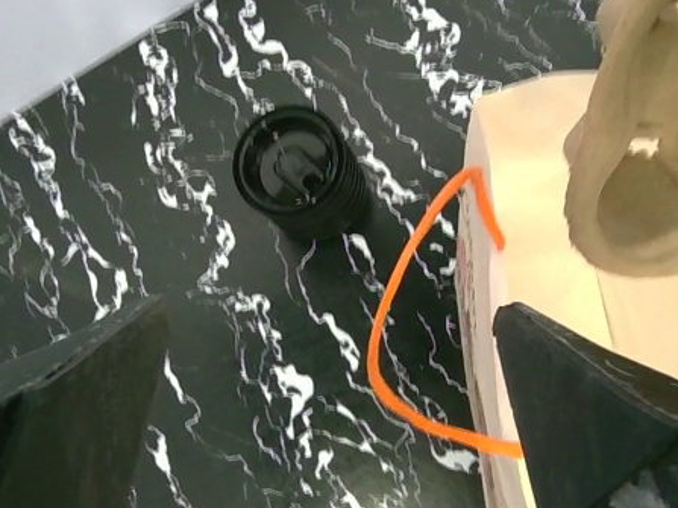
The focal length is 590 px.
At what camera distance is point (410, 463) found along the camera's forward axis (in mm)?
455

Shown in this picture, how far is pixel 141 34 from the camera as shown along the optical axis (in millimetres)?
629

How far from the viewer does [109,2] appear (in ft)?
1.895

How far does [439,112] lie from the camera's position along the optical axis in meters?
0.538

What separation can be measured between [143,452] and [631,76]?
46.8 cm

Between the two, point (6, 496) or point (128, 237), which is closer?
point (6, 496)

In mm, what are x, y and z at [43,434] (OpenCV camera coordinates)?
(-43, 26, 86)

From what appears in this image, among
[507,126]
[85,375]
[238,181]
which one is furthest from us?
[238,181]

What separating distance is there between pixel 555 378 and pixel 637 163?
0.420 feet

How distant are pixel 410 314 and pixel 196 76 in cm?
32.9

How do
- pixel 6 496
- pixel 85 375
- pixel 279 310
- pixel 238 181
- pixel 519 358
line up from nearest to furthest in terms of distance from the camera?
pixel 6 496 < pixel 85 375 < pixel 519 358 < pixel 238 181 < pixel 279 310

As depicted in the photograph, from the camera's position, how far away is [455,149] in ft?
1.723

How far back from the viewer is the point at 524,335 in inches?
5.06

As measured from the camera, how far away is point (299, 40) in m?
0.591

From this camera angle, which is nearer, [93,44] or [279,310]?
[279,310]

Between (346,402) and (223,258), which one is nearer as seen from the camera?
(346,402)

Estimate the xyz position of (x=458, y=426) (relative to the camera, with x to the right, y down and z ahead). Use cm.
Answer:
(9.2, 13.3, 45.7)

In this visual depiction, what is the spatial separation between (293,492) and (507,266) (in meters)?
0.315

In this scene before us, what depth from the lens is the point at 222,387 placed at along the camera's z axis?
1.638 ft

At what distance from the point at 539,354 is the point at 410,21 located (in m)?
0.519

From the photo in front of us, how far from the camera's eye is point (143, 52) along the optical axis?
623 millimetres

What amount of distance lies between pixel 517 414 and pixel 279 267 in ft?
1.317

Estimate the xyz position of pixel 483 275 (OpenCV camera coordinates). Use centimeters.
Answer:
(5.8, 0.8, 23.9)
